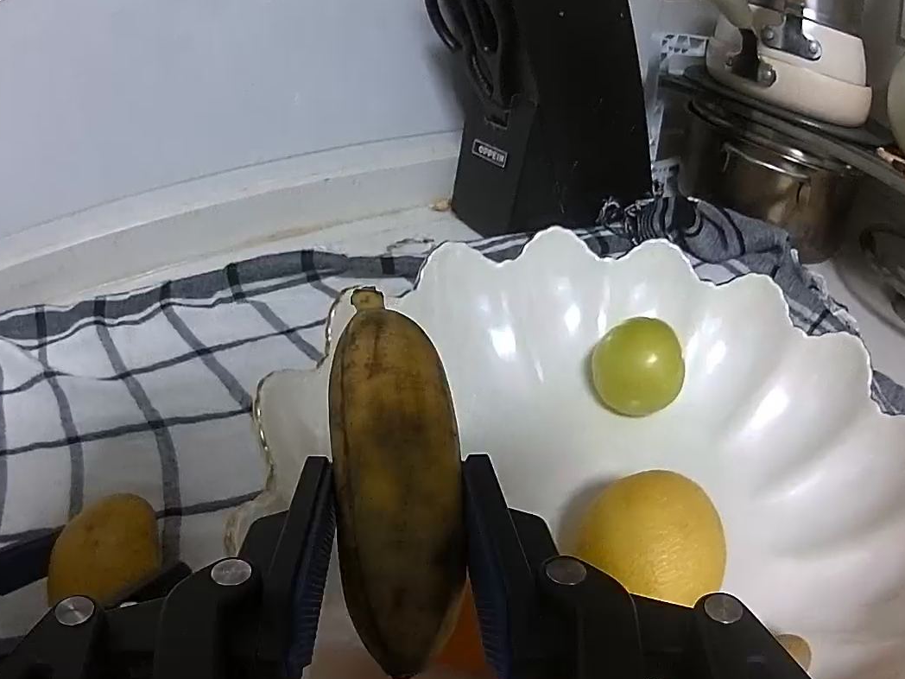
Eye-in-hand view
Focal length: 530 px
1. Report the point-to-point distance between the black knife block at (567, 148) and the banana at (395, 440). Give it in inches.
12.9
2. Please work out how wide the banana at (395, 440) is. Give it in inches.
1.0
